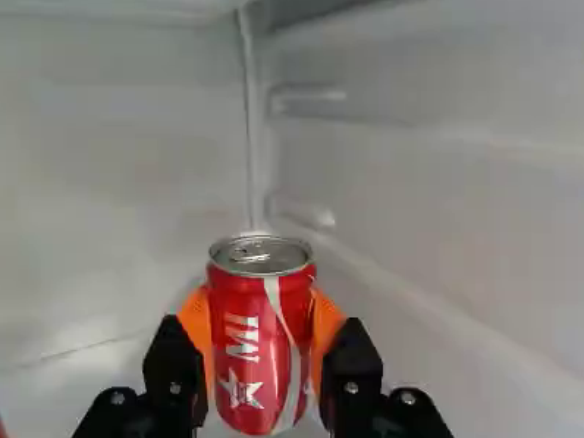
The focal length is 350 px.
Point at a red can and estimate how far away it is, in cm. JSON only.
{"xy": [260, 340], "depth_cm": 13.1}
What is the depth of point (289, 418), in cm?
14.3
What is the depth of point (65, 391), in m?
0.283
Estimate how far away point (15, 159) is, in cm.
23.5
